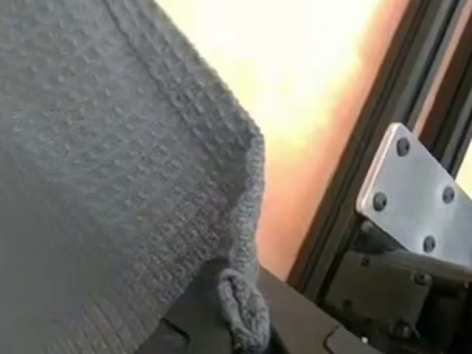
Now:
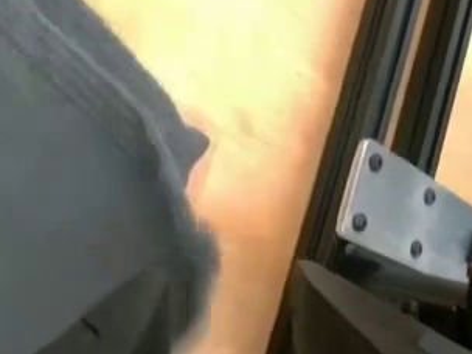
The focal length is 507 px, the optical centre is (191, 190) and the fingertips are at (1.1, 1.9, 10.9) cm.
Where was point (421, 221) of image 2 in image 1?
[438, 217]
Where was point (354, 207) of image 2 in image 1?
[377, 184]
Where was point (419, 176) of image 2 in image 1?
[442, 171]
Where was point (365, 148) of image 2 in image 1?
[395, 130]
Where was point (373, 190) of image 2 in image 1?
[397, 173]
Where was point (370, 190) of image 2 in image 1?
[394, 172]
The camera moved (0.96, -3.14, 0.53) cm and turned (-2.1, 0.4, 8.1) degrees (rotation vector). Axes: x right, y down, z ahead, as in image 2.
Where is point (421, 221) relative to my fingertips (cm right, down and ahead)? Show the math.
Match in image 1: (438, 217)
Lens distortion: small
With the camera's turn undone = (438, 217) rotated by (2.1, -0.4, -8.1) degrees = (434, 164)
Shift in y = 164 − 221 = -57 px
Pixels from centre = 164 − 190 = -26 px
Depth = (focal length × move down − pixels from centre × move ahead) ÷ shift = (507 × (-3.14) − (-26) × 0.53) ÷ (-57) = (-1591.98 − (-13.78)) ÷ (-57) = -1578.2 ÷ (-57) = 27.7 cm
Right of the camera = (x − centre x) × depth ÷ focal length = (421 − 191) × 27.7 ÷ 507 = 12.6 cm
Down from the camera = (y − centre y) × depth ÷ focal length = (221 − 190) × 27.7 ÷ 507 = 1.7 cm
Offset = (right, down, depth) − fingertips = (12.6, 1.7, 27.7) − (1.1, 1.9, 10.9) = (11.5, -0.2, 16.8) cm
Would the fingertips close on that exact spot? no
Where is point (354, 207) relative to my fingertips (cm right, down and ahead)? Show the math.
Match in image 1: (377, 184)
Lens distortion: small
With the camera's turn undone = (377, 184) rotated by (2.1, -0.4, -8.1) degrees = (369, 140)
Shift in y = 140 − 207 = -67 px
Pixels from centre = 140 − 190 = -50 px
Depth = (focal length × move down − pixels from centre × move ahead) ÷ shift = (507 × (-3.14) − (-50) × 0.53) ÷ (-67) = (-1591.98 − (-26.5)) ÷ (-67) = -1565.48 ÷ (-67) = 23.4 cm
Right of the camera = (x − centre x) × depth ÷ focal length = (354 − 191) × 23.4 ÷ 507 = 7.5 cm
Down from the camera = (y − centre y) × depth ÷ focal length = (207 − 190) × 23.4 ÷ 507 = 0.8 cm
Offset = (right, down, depth) − fingertips = (7.5, 0.8, 23.4) − (1.1, 1.9, 10.9) = (6.4, -1.1, 12.5) cm
Would the fingertips close on that exact spot? no
